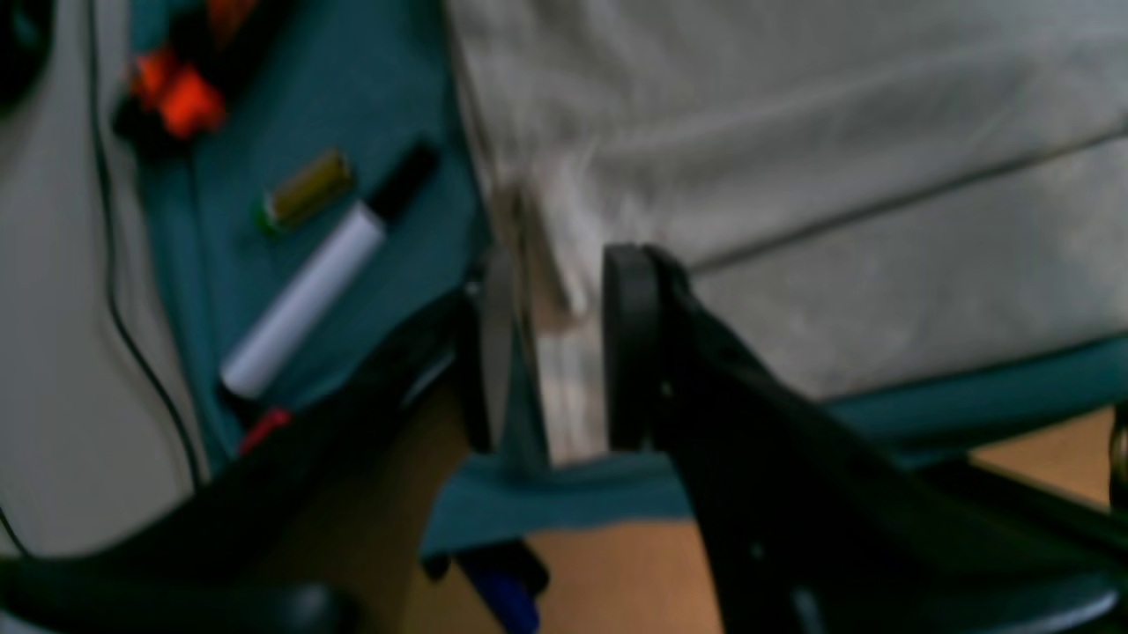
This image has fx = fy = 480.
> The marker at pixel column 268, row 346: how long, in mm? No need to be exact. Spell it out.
one hundred forty-four millimetres
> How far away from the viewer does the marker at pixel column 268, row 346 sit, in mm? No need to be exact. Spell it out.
two hundred sixteen millimetres
